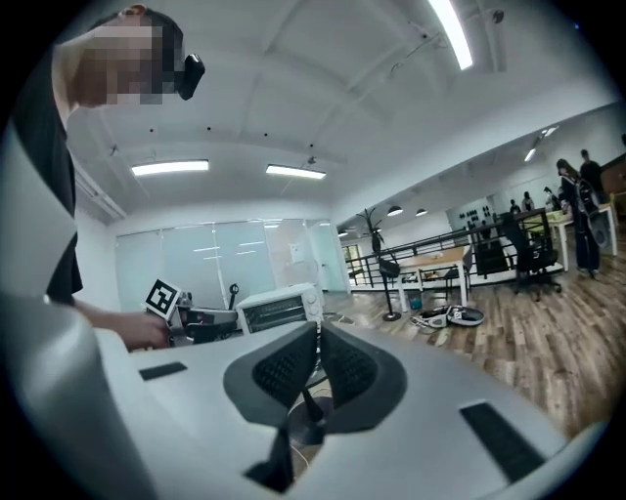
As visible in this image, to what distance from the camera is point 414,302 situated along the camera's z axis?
2.068 metres

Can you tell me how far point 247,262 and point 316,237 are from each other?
196.0 cm

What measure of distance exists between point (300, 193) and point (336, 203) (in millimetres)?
1148

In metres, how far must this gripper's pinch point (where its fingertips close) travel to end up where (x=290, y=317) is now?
0.717

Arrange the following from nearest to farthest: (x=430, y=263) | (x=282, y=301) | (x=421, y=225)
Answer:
(x=282, y=301) < (x=430, y=263) < (x=421, y=225)

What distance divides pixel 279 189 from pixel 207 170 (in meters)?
1.834

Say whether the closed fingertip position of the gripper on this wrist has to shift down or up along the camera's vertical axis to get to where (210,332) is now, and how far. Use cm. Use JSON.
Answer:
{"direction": "down", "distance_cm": 12.1}

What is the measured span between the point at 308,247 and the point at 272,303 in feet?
10.395

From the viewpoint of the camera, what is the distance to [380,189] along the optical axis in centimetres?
319.5

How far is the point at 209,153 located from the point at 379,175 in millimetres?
3716

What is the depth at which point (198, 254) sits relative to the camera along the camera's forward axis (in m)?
2.424

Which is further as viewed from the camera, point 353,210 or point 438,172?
point 353,210

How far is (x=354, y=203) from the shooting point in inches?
152.45

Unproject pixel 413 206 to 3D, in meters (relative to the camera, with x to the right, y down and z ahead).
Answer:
(4.000, -1.792, 5.510)

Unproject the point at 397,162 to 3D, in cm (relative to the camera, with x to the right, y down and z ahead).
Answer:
(170.7, -187.4, 271.2)

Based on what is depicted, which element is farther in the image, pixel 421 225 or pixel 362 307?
pixel 421 225

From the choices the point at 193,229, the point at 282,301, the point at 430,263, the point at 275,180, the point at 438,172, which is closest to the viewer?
the point at 282,301

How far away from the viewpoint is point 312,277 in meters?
3.780

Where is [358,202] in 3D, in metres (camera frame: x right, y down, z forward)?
(1.058, -1.235, 3.772)

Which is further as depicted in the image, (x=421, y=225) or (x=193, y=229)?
(x=421, y=225)

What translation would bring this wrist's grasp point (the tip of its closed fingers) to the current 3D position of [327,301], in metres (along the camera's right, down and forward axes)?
(0.238, 1.414, 3.850)

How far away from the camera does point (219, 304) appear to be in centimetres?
246.3

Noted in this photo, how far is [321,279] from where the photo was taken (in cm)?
404.1

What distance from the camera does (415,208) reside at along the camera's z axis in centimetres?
546.1

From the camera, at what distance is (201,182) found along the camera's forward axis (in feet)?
8.756

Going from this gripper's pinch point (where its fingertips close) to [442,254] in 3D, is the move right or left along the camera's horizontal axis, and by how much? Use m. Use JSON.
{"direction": "right", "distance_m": 1.853}

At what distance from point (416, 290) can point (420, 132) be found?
3322mm
